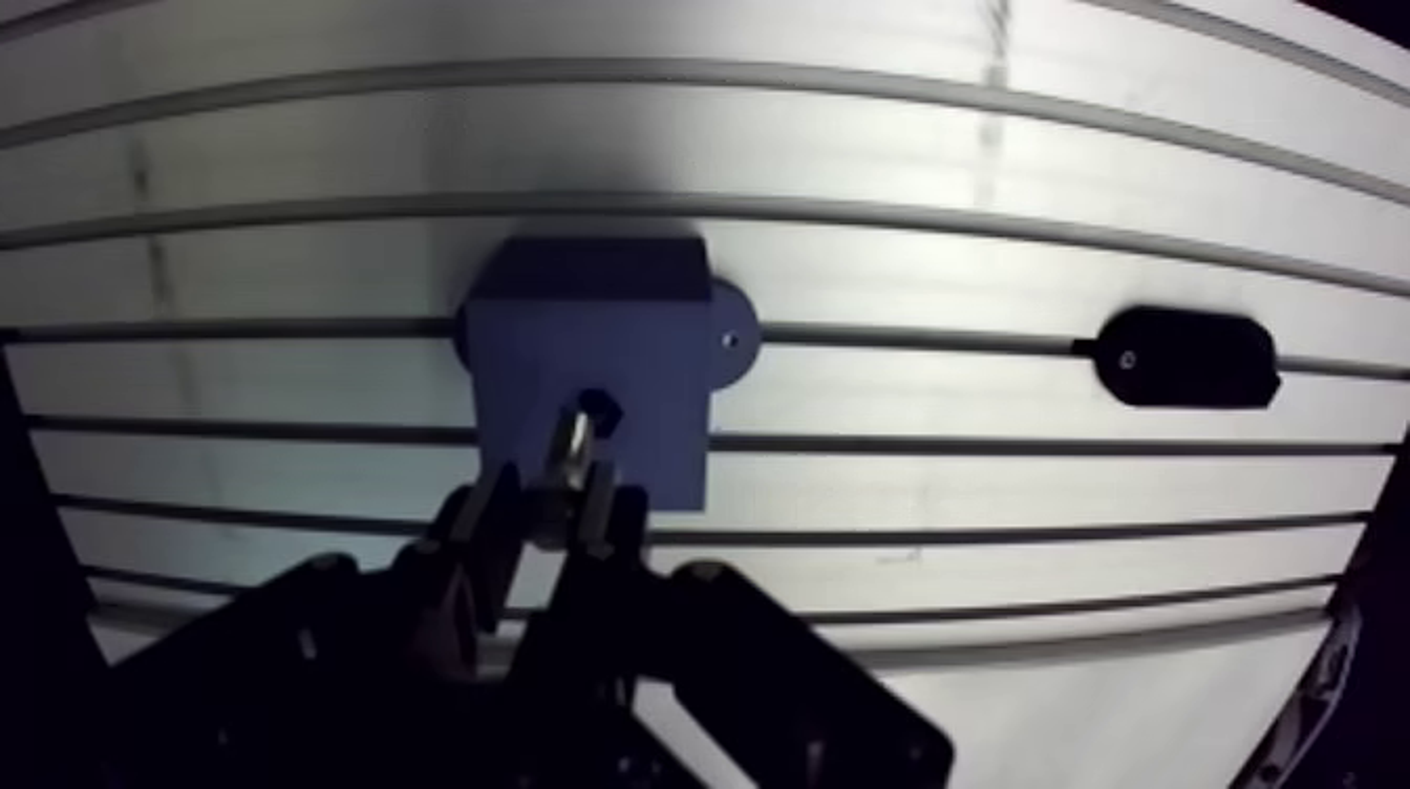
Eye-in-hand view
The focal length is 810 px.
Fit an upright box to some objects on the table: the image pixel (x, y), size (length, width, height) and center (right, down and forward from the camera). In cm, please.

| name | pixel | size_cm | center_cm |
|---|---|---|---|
| black plastic part | [1144, 355] | [9.4, 3.9, 3.7] | [21.4, -1.5, 30.7] |

